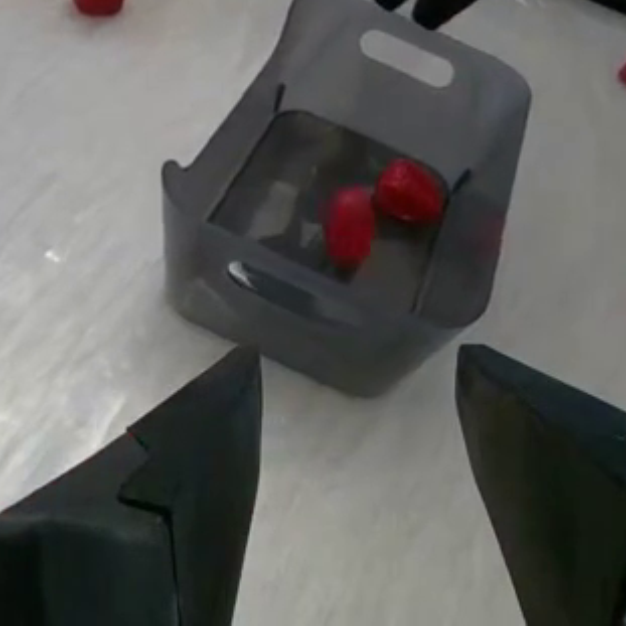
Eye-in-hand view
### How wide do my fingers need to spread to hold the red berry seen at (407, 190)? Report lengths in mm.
40 mm

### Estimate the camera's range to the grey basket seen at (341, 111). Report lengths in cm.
40.7 cm

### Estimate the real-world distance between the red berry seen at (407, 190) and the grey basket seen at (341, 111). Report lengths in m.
0.078 m

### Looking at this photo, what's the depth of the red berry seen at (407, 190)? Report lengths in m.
0.362 m

